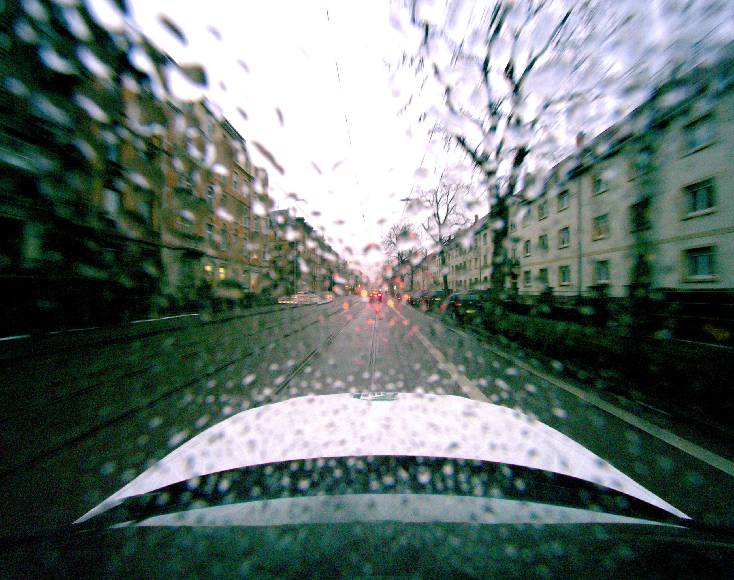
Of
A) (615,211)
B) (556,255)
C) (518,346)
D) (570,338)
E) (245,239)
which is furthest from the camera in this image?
(245,239)

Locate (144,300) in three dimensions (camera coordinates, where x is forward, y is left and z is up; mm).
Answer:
(14919, 12381, -672)

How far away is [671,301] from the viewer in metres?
8.96

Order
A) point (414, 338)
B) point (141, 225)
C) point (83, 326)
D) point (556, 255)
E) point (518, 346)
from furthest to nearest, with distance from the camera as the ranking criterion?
point (556, 255) > point (141, 225) > point (83, 326) > point (414, 338) > point (518, 346)

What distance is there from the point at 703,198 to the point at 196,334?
73.5ft

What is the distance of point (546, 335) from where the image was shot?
675 centimetres

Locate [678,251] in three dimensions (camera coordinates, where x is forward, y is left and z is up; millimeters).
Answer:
(13569, -15150, 1807)

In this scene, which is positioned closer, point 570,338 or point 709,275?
point 570,338

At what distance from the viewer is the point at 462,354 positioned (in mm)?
6855

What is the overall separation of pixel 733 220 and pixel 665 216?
284 cm

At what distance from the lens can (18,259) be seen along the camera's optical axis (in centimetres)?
1213

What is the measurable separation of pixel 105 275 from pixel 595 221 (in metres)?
27.7

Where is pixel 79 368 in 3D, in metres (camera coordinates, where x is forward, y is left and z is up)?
(5.37, 5.72, -1.54)

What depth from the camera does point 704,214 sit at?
40.7 feet

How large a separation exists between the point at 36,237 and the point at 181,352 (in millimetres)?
12137

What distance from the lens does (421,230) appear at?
23742mm

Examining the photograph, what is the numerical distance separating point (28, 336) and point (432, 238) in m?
20.7

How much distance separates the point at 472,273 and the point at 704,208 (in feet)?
98.2

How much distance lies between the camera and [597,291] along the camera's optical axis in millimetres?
18559

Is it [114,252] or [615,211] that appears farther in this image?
[114,252]

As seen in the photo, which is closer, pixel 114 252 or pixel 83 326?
pixel 83 326

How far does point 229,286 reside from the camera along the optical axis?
22.5 meters

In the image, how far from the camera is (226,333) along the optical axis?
9.95 meters
